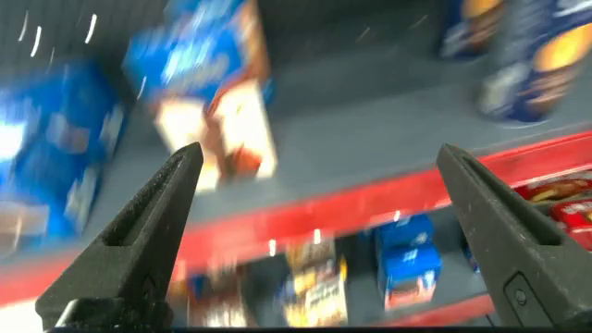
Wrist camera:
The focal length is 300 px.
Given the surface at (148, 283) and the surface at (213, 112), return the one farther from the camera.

surface at (213, 112)

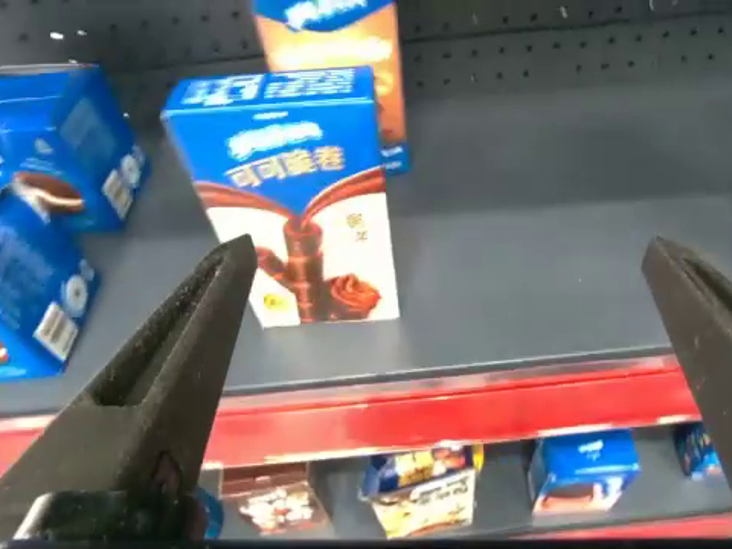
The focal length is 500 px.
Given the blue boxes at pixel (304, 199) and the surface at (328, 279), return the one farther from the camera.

surface at (328, 279)

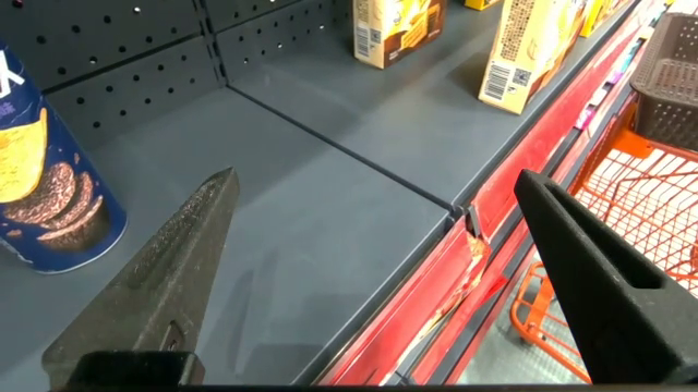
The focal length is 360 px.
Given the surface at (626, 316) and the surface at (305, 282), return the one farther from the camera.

surface at (305, 282)

